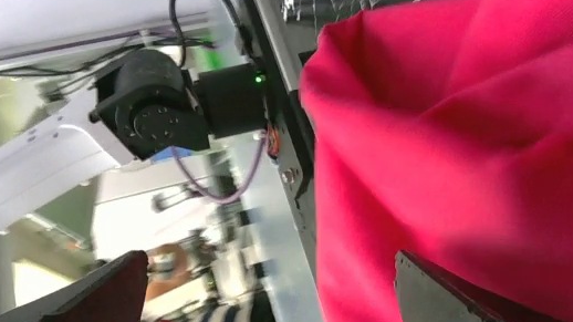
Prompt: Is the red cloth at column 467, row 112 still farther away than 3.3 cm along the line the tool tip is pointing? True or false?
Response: False

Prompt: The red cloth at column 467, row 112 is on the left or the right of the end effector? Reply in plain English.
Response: Right, as far as I can tell.

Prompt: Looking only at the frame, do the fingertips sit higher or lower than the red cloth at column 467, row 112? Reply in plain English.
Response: The fingertips are lower in the frame.

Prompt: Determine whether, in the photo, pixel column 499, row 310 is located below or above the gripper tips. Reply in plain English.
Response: In the photo, pixel column 499, row 310 is below the gripper tips.

